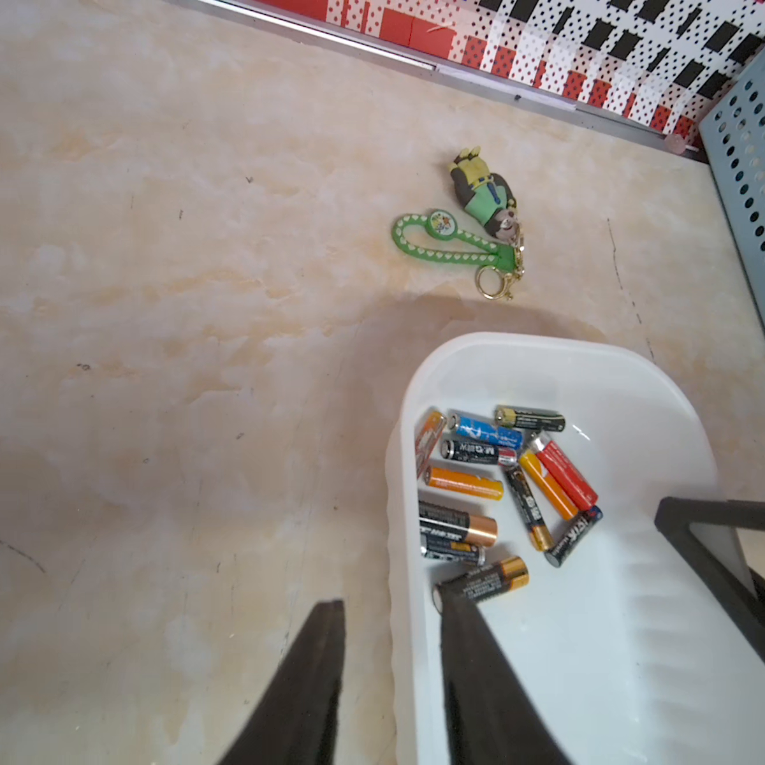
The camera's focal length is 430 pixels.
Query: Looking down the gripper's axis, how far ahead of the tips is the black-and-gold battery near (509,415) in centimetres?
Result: 15 centimetres.
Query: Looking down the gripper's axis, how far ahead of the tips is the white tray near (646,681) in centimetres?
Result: 7 centimetres.
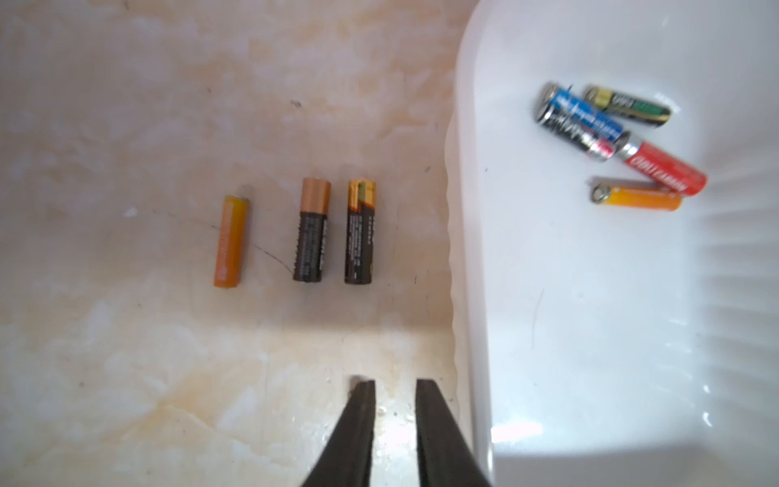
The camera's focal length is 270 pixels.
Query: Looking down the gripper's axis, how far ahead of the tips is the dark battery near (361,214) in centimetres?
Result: 6 centimetres.
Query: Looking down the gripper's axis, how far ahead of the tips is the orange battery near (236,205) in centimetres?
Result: 7 centimetres.
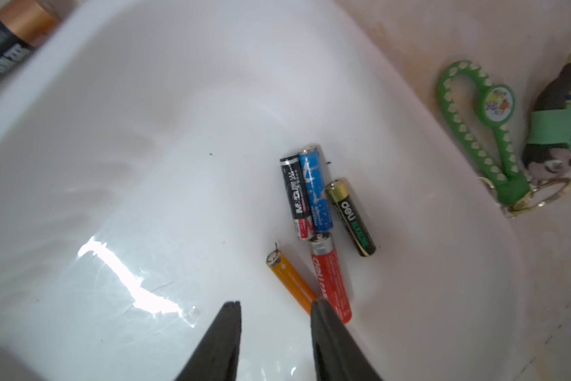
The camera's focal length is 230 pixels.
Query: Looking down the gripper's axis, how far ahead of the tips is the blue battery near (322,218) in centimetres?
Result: 4 centimetres.
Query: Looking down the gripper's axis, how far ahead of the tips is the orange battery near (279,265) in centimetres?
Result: 3 centimetres.
